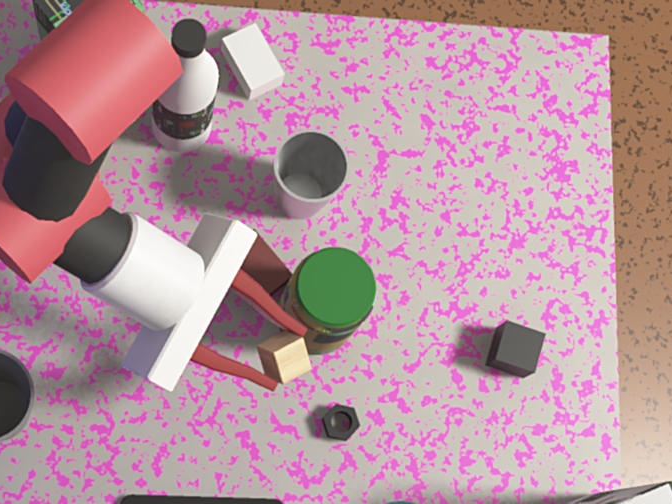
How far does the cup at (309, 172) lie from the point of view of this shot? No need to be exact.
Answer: approximately 1.3 m
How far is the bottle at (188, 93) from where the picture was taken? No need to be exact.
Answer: approximately 1.2 m
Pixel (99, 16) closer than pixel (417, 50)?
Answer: yes
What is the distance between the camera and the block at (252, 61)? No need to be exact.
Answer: approximately 1.3 m
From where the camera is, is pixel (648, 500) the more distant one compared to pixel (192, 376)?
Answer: no
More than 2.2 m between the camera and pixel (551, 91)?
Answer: no
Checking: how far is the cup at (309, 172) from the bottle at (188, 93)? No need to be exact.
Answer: approximately 0.2 m
